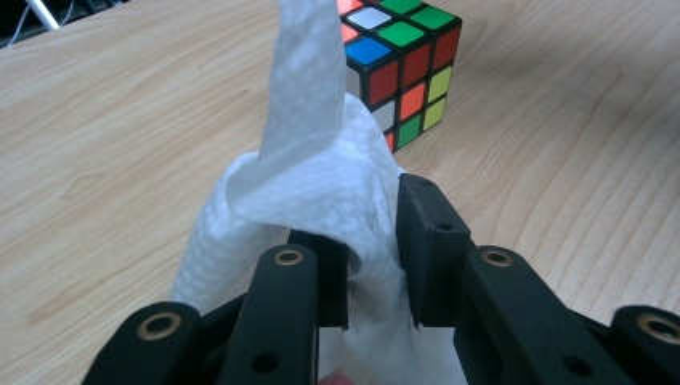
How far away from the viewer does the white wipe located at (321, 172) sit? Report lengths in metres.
approx. 0.089 m
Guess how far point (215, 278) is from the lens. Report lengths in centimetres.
approx. 9.7 cm
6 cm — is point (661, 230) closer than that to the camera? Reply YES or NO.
NO
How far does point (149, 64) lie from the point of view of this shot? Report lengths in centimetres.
approx. 24.1 cm
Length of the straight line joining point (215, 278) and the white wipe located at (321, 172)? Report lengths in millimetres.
approx. 42 mm
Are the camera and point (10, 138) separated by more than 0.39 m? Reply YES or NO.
NO
